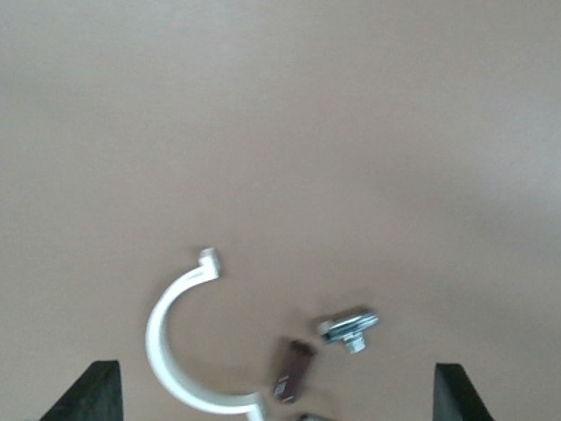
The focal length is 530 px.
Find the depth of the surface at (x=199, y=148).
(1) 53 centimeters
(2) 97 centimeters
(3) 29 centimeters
(1)

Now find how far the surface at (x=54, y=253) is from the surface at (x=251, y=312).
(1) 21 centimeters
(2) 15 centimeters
(1)

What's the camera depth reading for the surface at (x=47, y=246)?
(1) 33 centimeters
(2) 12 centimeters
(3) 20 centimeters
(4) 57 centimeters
(4)

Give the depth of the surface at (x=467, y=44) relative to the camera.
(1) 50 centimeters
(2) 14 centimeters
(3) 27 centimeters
(1)

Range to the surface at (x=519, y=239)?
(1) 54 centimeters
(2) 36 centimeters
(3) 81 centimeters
(1)

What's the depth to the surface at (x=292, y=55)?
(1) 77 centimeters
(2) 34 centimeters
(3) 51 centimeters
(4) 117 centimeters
(3)

